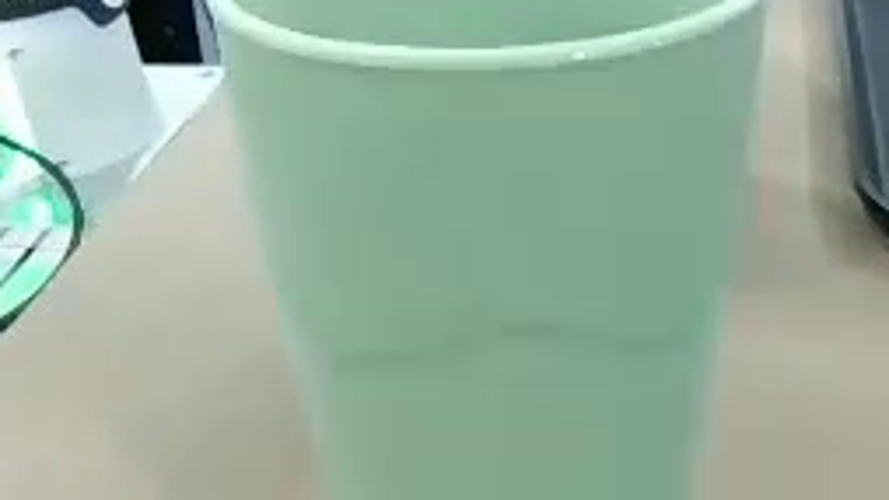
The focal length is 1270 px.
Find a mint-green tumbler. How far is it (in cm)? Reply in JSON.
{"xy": [491, 85], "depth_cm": 16.0}
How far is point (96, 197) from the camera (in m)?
0.73
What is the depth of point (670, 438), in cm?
21.5
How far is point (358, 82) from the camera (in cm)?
16.3
